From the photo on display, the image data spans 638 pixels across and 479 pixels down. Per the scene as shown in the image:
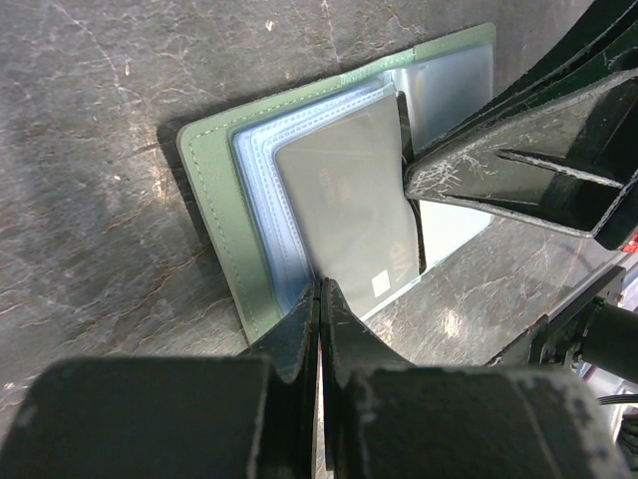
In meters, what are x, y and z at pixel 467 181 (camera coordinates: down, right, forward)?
(-0.023, 0.056, 0.153)

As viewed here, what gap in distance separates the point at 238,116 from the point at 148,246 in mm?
47

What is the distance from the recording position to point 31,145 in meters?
0.09

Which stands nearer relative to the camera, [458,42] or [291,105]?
[291,105]

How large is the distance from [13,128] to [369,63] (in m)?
0.11

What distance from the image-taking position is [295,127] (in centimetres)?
12.5

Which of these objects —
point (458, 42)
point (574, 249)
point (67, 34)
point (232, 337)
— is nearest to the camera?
point (67, 34)

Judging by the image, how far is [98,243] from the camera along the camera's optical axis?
105 mm

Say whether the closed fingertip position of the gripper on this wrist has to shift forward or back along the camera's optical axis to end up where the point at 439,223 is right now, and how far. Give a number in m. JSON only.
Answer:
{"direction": "forward", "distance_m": 0.038}

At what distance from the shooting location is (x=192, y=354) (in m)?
0.13

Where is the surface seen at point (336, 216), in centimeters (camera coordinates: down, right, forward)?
(-0.9, 0.4, 14.4)

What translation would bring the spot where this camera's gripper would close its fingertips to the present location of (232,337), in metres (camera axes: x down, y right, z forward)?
(0.015, -0.031, -0.009)

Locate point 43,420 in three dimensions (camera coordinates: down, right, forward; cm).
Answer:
(1.4, -2.2, 3.0)

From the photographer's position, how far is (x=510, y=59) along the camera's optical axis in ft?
0.67

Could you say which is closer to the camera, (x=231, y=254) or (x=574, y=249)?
(x=231, y=254)

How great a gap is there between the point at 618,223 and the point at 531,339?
211 mm

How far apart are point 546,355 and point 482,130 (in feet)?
0.91

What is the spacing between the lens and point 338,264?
15.2cm

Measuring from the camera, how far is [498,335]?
290mm

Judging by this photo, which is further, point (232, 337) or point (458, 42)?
point (458, 42)

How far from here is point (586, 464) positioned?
28mm

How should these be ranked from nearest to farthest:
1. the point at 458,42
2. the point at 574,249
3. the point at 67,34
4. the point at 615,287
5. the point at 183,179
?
the point at 67,34 → the point at 183,179 → the point at 458,42 → the point at 574,249 → the point at 615,287

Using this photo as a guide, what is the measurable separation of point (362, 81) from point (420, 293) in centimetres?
11.5

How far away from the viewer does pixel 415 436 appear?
0.097ft

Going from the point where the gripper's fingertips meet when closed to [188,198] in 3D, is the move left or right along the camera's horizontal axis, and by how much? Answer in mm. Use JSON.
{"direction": "left", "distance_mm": 39}

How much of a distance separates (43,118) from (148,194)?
0.03 metres

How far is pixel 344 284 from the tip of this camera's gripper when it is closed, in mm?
13
